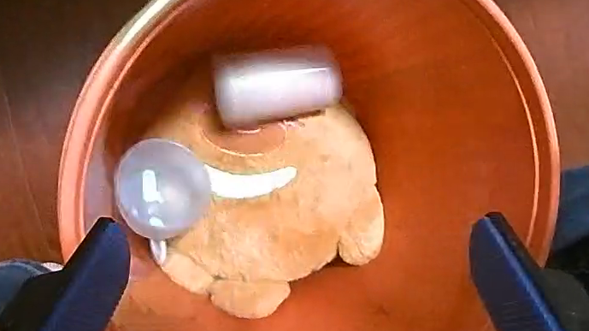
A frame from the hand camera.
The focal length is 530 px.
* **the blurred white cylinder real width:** 48 millimeters.
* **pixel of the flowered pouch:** Flowered pouch not found.
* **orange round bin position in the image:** <520, 82>
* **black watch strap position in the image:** No black watch strap in view.
